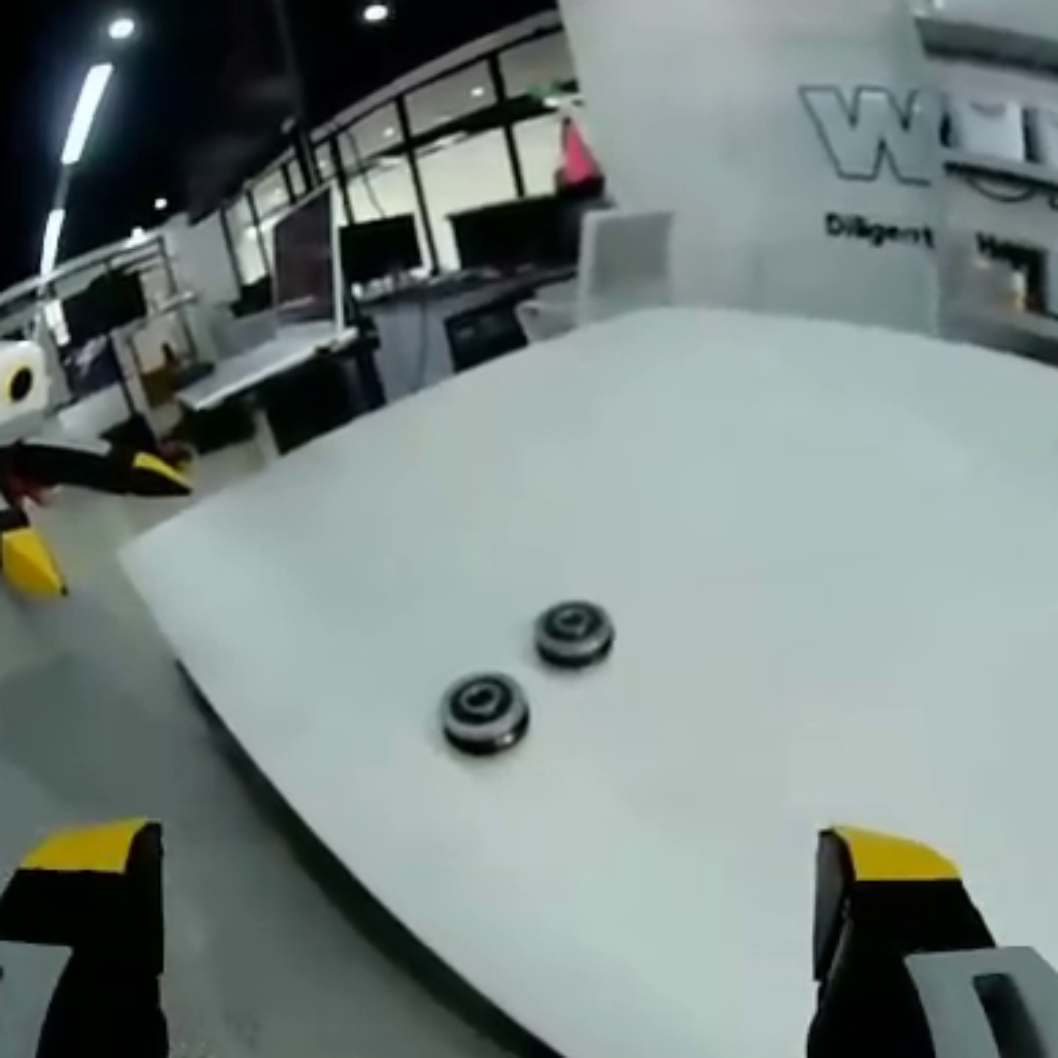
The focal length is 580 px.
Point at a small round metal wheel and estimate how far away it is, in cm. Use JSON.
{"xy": [486, 713], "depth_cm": 26.1}
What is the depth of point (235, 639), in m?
0.383
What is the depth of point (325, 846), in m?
0.235
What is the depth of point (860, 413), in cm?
52.9
